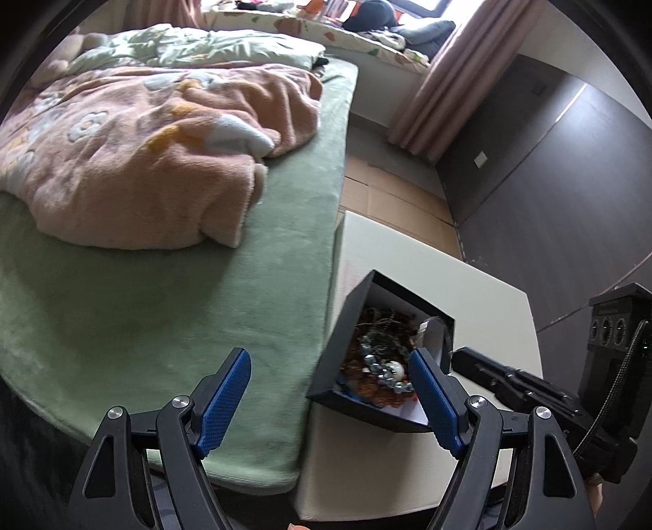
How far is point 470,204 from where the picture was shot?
45.94 inches

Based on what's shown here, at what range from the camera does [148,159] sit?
0.157 m

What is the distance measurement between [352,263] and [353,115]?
159.7cm

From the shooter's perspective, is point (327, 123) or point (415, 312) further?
point (327, 123)

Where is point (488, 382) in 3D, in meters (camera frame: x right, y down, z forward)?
(0.109, 0.067, 0.135)

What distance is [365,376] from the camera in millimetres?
198

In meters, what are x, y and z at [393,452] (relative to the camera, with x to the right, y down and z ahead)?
(0.063, 0.164, 0.198)

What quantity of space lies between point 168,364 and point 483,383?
24.4 centimetres

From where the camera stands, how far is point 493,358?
0.998ft

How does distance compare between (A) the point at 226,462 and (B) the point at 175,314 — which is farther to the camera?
(B) the point at 175,314

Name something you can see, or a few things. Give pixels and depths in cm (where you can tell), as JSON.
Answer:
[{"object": "black jewelry box", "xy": [341, 326]}, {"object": "white table", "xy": [481, 294], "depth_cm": 36.0}, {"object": "dark wall", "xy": [570, 184]}, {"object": "bangle", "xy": [442, 330]}, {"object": "pink blanket", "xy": [143, 155], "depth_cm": 15.4}, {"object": "green cover", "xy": [163, 306], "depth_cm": 19.4}]

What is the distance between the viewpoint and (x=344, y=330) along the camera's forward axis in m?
0.199

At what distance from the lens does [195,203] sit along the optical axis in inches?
7.54

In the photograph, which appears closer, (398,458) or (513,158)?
(398,458)

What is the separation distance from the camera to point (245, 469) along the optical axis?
0.489ft

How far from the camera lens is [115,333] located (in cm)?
16.3

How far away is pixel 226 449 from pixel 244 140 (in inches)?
12.26

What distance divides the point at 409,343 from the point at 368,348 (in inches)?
2.27
